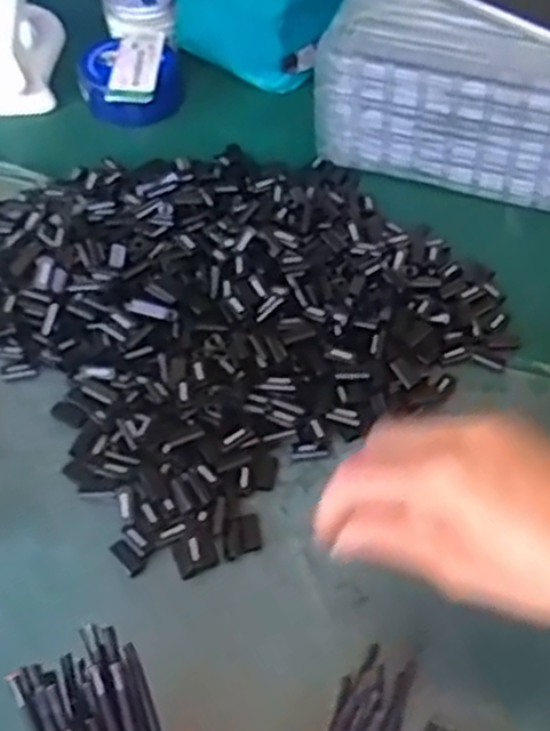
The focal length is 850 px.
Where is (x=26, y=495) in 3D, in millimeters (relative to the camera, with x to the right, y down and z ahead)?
(-125, 68, 459)

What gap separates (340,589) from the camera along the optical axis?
40.8 cm

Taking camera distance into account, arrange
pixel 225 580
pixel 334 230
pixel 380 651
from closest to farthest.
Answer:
1. pixel 380 651
2. pixel 225 580
3. pixel 334 230

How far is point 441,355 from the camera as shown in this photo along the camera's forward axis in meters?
0.49

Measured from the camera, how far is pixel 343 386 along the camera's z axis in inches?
18.81

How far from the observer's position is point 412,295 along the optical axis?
1.684 ft

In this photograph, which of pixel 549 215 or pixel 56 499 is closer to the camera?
pixel 56 499

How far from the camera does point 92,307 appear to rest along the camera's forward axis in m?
0.51

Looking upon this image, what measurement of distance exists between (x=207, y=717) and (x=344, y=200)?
33.8cm

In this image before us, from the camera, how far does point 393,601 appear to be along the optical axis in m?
0.40

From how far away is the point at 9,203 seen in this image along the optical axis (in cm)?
59.6

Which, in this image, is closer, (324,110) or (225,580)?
(225,580)

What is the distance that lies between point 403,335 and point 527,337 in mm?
81

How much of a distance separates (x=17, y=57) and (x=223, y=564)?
44.8 centimetres

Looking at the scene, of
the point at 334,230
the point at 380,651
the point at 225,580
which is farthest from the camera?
the point at 334,230

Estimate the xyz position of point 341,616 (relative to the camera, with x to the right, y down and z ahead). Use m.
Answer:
(0.032, 0.120, 0.400)

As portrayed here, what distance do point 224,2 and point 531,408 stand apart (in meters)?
0.38

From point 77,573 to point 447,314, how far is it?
0.25 metres

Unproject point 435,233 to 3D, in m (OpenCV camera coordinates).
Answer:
(0.108, -0.088, 0.563)

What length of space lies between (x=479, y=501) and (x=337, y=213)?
290 millimetres

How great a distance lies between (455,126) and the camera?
0.56 m

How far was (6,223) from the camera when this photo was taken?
569 millimetres
